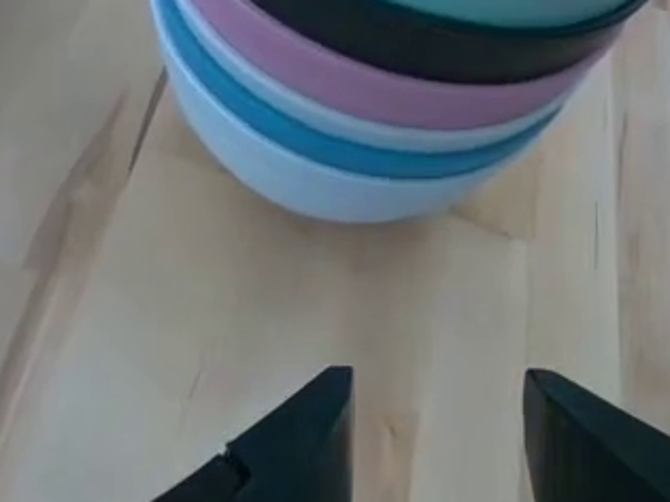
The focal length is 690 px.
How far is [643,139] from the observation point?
36.6 cm

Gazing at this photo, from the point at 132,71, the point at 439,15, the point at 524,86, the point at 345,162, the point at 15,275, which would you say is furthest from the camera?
the point at 132,71

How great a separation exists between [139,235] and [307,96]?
4.18 inches

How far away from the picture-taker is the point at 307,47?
0.590 feet

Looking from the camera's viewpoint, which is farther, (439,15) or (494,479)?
(494,479)

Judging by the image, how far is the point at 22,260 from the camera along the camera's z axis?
25.2 cm

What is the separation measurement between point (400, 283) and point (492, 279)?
0.143 feet

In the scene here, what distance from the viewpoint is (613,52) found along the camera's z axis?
1.287 ft

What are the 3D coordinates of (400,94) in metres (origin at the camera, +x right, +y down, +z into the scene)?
(0.018, -0.042, 0.186)

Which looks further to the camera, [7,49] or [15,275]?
[7,49]

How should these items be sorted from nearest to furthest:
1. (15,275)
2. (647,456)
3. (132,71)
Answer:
1. (647,456)
2. (15,275)
3. (132,71)

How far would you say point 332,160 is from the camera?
0.211 metres

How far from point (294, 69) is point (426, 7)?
0.041m

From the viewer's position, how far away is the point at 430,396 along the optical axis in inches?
10.46

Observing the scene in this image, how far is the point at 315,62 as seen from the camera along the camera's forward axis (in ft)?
0.601

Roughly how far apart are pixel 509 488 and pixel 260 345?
10.9 cm

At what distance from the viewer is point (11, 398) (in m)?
0.229

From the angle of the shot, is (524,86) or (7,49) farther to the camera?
(7,49)

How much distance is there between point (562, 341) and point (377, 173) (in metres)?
0.133

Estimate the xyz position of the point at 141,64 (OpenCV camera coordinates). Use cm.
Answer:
(-8.2, -8.0, 30.4)

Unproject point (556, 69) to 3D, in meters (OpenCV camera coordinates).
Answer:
(0.062, -0.050, 0.190)

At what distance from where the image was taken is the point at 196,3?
0.196 metres

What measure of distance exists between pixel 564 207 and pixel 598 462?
27.1 cm
